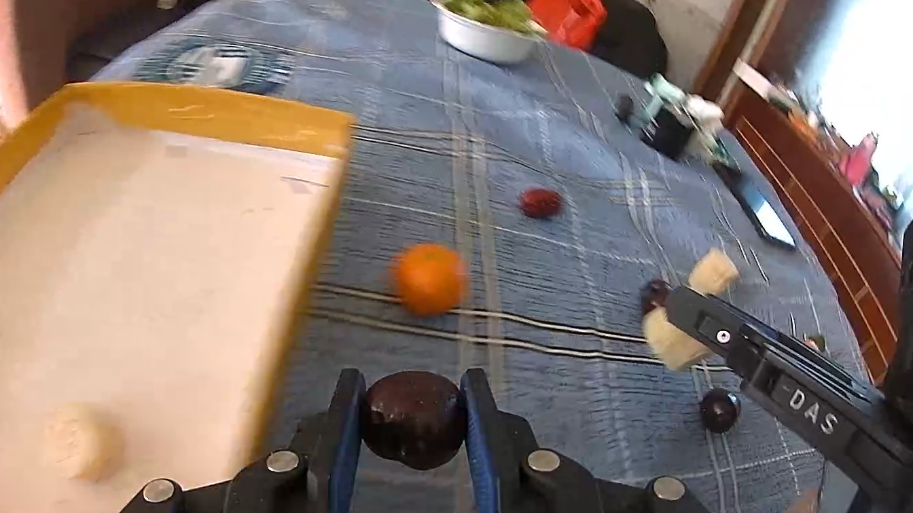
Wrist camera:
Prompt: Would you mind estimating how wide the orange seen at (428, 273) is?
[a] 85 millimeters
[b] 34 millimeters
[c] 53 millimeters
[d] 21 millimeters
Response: [b]

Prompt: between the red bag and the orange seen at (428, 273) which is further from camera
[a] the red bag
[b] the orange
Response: [a]

